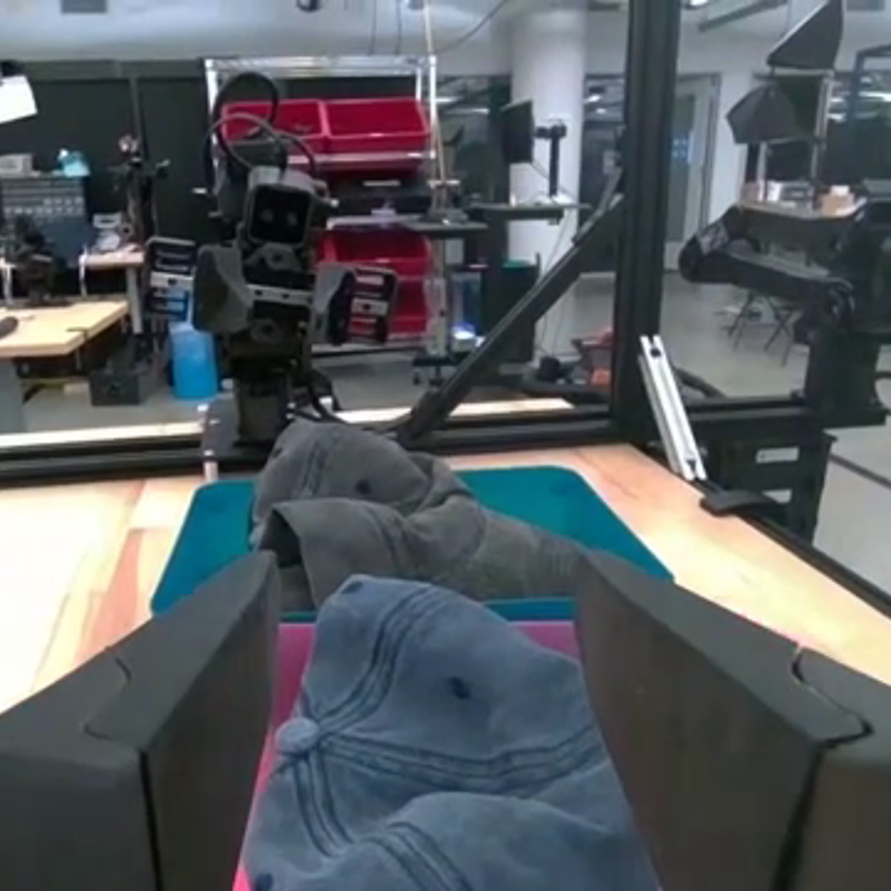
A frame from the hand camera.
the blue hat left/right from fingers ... Right: 3.5 centimeters.
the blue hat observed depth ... 22.5 centimeters.
